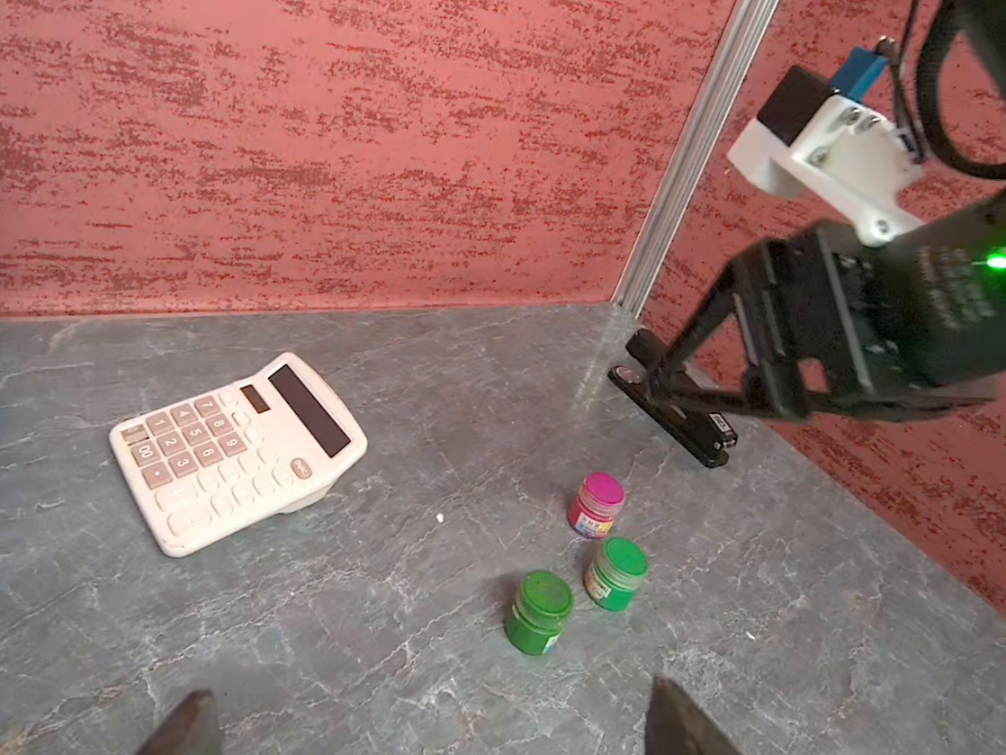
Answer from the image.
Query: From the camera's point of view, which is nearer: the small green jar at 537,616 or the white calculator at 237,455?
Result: Looks like the small green jar.
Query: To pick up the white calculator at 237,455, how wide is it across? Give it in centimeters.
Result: Somewhere near 14.7 centimeters.
